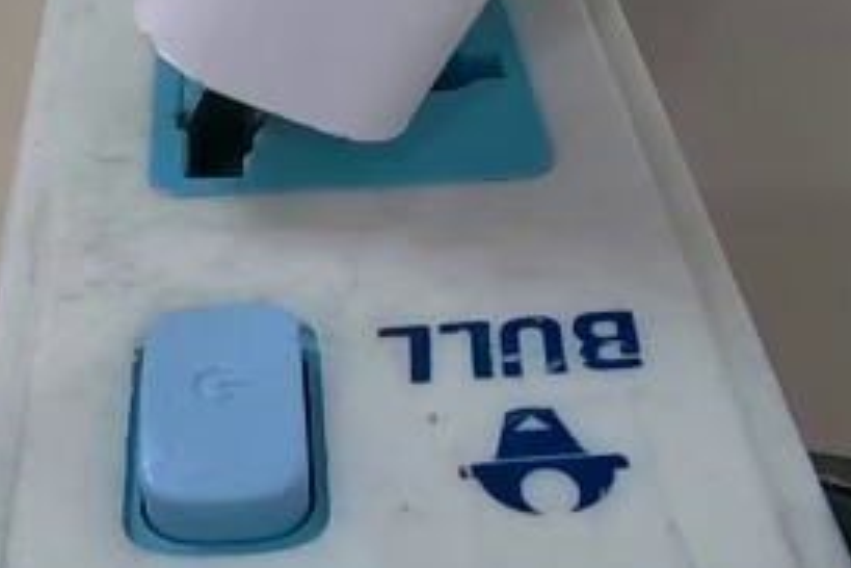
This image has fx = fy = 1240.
Suppose a sheet of paper hides the photo's left half. Would most of the switch be hidden? -> yes
To centre the switch in the photo, should the camera be panned left or right? -> left
